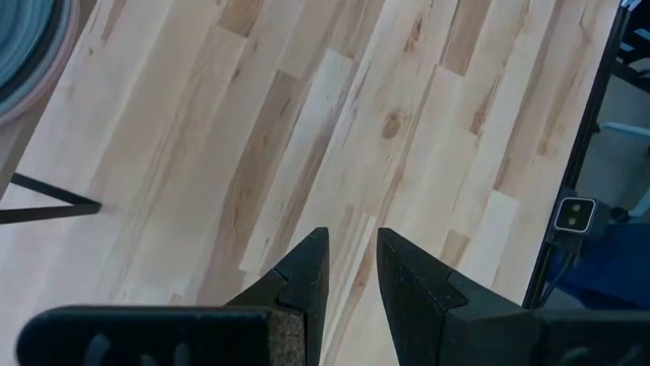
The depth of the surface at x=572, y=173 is 451 mm.
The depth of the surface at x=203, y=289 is 365 mm.
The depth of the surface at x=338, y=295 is 390 mm.
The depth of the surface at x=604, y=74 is 464 mm.
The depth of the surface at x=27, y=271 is 335 mm.
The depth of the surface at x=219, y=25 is 374 mm.
